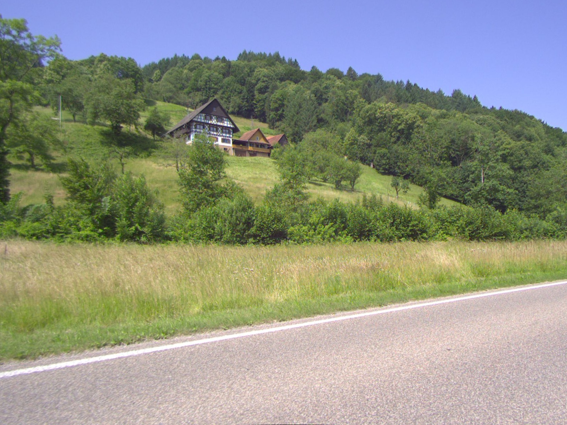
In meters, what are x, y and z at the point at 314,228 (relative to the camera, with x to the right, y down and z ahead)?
(2.60, 1.28, 29.23)

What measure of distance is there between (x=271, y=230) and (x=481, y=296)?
20.9 metres

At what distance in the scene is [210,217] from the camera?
27509 millimetres

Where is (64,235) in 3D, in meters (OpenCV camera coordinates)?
(-14.78, 1.50, 24.06)

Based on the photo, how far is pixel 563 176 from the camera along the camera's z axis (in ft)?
163

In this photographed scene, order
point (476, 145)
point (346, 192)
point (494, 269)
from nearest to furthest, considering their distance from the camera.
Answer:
point (494, 269) < point (476, 145) < point (346, 192)

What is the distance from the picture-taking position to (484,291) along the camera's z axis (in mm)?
7366

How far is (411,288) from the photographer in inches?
290

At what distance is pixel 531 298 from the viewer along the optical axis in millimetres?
6710

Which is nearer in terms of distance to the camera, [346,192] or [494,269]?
[494,269]

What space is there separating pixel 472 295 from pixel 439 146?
46.5 m

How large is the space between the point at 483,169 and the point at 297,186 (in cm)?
3276

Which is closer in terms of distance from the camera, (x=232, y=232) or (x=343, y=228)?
(x=232, y=232)

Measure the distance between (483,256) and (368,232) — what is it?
21.4 m

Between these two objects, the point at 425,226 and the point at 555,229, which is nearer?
the point at 425,226

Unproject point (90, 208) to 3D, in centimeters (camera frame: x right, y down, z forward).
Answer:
(-1413, -26, 2611)

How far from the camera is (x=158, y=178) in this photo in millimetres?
61168

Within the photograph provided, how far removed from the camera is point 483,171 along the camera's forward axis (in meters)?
54.9

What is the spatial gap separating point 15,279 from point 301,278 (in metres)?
5.21

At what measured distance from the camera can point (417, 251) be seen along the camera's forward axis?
32.1 feet

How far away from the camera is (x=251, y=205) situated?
2876 cm

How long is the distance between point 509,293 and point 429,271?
185cm

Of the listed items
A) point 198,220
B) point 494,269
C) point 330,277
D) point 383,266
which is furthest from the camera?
point 198,220
